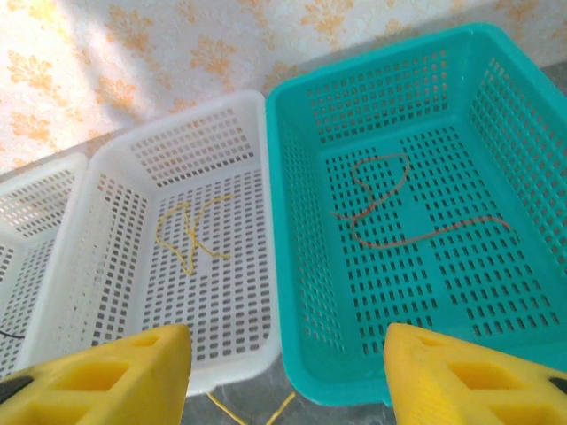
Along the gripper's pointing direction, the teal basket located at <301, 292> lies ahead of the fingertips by 6.2 inches.
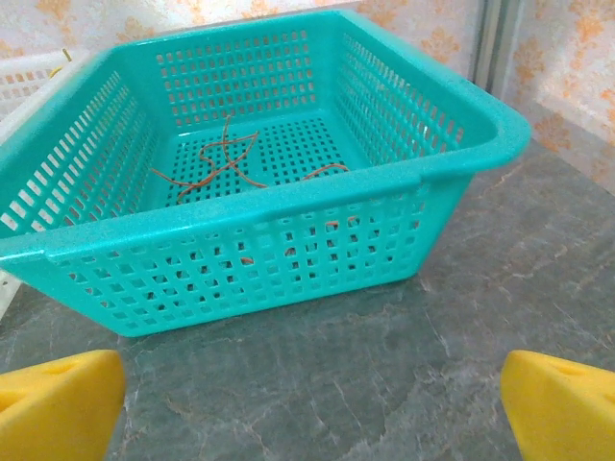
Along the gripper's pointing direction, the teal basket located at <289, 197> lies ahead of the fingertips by 2.5 inches.
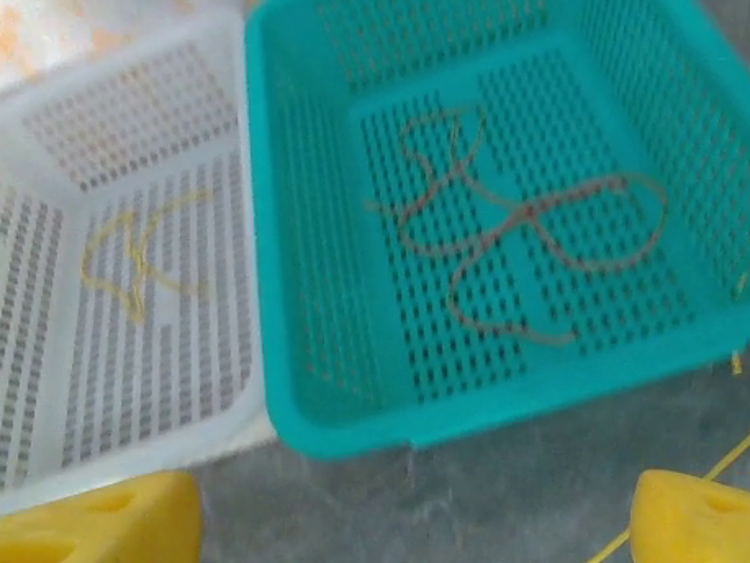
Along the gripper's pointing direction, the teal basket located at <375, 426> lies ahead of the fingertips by 5.6 inches.
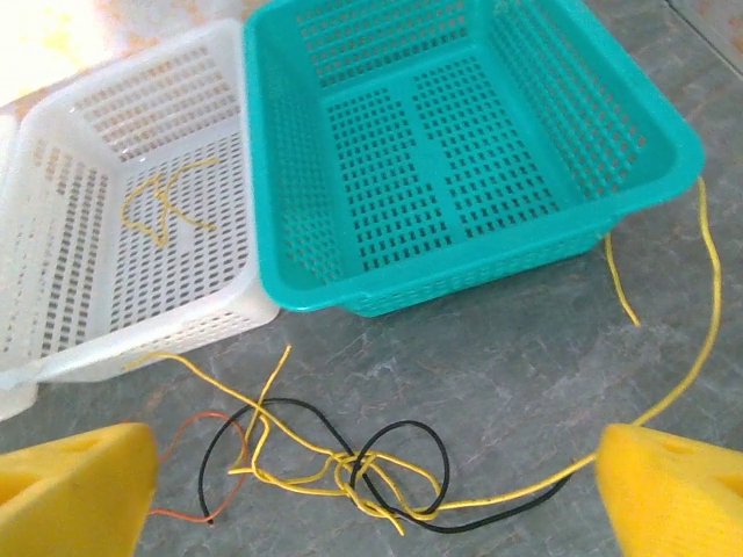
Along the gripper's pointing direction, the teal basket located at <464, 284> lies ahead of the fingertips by 9.1 inches.
